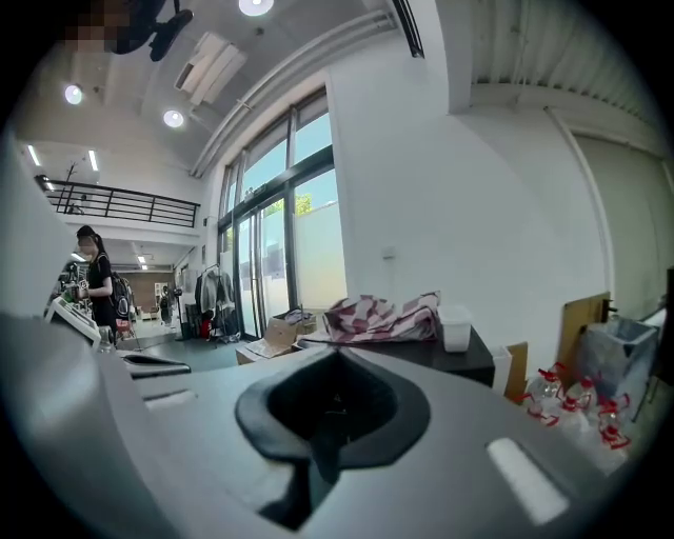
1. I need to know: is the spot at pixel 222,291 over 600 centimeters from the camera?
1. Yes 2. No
2.
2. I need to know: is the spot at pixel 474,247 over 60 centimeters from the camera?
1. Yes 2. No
1.
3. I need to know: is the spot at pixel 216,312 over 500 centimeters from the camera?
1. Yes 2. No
2.
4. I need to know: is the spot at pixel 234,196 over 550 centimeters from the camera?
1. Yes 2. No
2.
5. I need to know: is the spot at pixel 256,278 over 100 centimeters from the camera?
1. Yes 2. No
1.
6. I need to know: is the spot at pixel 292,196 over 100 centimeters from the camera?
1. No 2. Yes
2.
